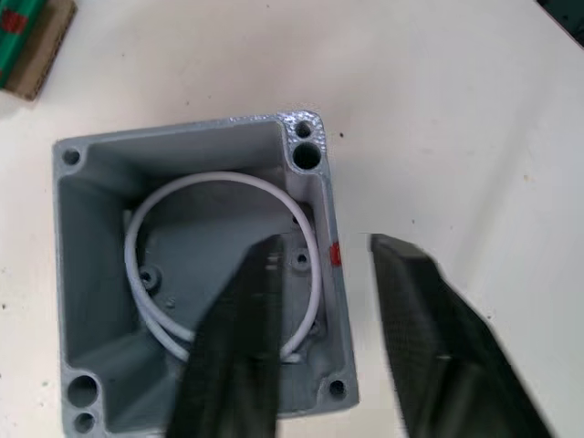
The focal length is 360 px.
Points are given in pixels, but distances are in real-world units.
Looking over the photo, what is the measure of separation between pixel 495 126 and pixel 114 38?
0.152 m

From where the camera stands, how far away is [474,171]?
5.23 inches

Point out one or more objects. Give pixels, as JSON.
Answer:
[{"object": "white wire", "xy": [218, 265]}]

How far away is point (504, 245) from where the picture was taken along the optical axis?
0.129 metres

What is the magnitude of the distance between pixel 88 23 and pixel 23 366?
0.428 feet

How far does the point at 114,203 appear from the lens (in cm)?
11.1

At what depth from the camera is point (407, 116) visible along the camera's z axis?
0.443ft

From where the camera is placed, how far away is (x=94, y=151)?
0.092m

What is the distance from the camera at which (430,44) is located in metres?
0.139

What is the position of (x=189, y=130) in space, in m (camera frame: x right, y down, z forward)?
(-0.026, -0.022, 0.090)

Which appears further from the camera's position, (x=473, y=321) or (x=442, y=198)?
(x=442, y=198)

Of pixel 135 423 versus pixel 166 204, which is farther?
pixel 166 204

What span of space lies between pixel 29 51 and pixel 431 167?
153mm

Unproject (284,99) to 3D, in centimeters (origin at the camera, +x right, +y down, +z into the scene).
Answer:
(-0.3, -4.5, 13.5)

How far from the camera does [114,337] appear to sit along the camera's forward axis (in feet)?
0.337

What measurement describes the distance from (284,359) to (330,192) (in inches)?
2.08

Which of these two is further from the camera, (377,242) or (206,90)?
(206,90)

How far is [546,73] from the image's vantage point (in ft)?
0.454
